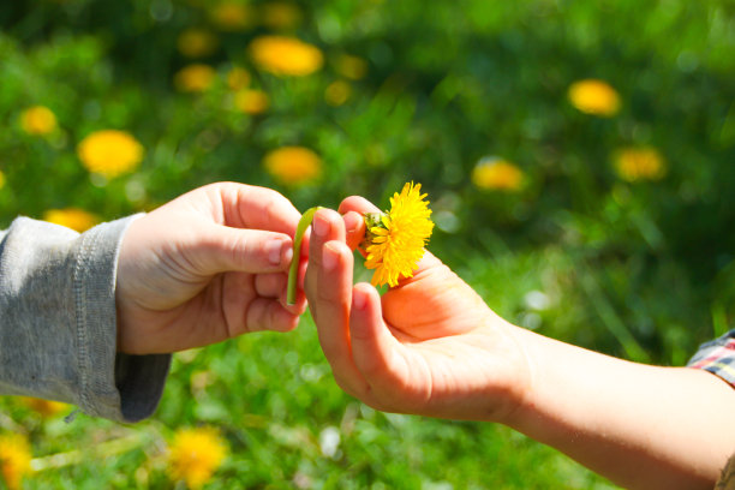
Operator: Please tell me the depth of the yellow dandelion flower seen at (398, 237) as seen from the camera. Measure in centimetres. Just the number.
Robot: 44.0
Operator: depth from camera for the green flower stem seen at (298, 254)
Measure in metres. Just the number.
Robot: 0.460
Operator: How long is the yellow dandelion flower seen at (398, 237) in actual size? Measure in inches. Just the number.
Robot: 1.6
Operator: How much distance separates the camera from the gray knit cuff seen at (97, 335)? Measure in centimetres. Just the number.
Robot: 49.1
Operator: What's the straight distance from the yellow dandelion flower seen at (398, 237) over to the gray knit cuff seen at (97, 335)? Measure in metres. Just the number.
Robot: 0.142
